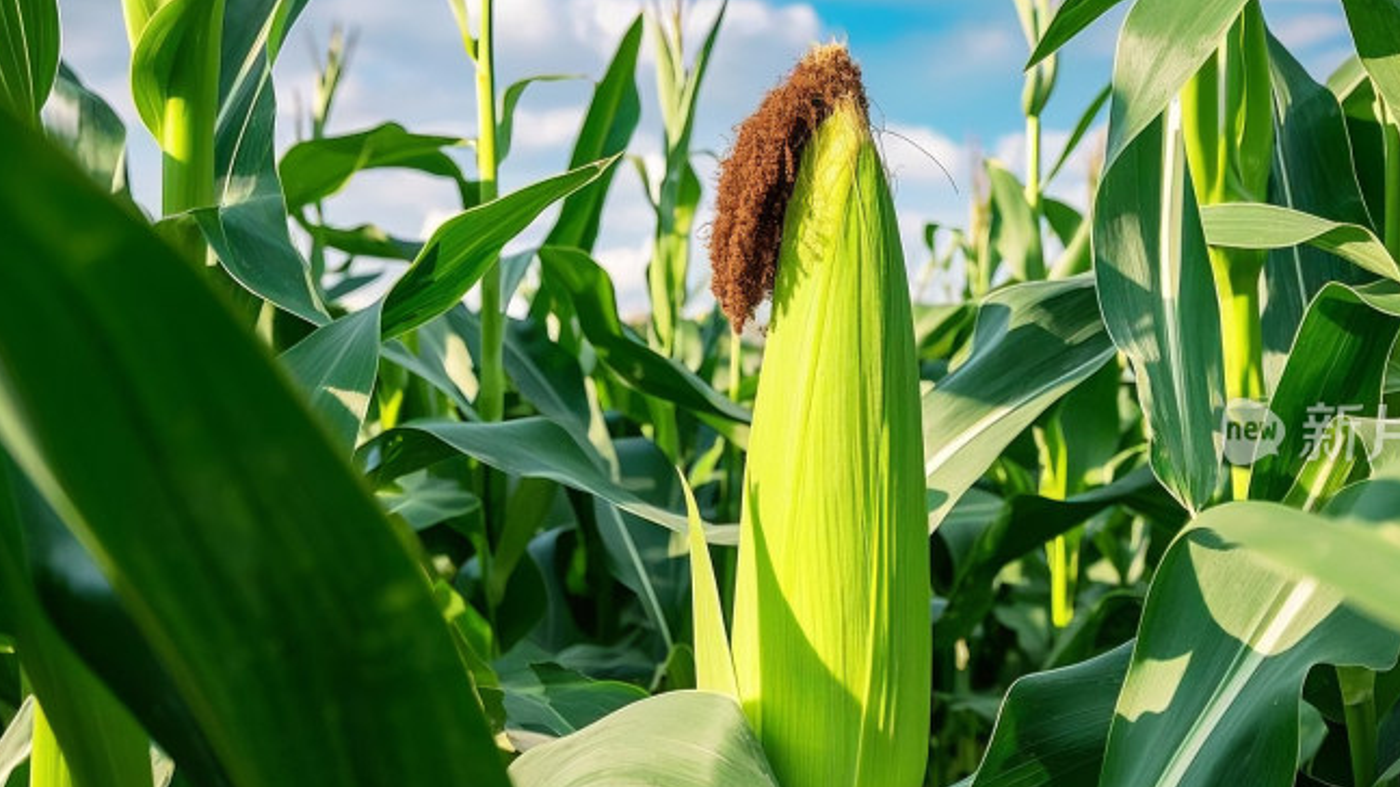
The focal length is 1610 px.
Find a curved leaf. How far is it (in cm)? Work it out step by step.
Location: (1163, 305)
Endpoints: (1119, 42), (1197, 509)
Span in pixels = √((1197 − 1119)² + (509 − 42)²) = 473 px
Physical span ≈ 20.9 cm
Distance from the camera = focal length × physical span ÷ span in pixels = 1610 × 20.9 ÷ 473 = 71.1 cm
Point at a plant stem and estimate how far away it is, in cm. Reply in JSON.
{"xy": [487, 282], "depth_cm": 103.8}
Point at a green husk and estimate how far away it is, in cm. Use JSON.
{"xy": [838, 507], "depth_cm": 58.2}
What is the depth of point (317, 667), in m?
0.366
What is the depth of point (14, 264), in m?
0.336
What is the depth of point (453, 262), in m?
0.747
